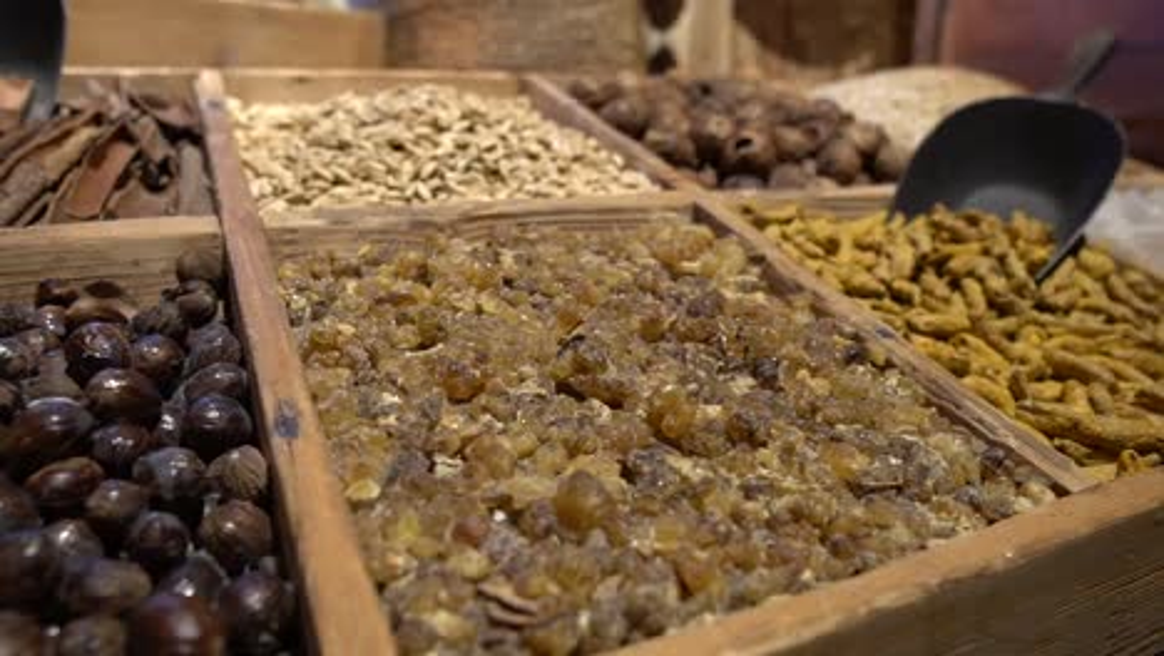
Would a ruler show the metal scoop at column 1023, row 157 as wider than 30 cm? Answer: no
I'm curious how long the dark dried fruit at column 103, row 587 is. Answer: 2.6 cm
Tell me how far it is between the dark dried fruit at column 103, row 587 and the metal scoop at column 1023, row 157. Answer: 48.8 cm
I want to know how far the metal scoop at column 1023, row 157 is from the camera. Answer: 68.3 cm
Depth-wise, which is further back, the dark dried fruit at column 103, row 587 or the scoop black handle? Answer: the scoop black handle
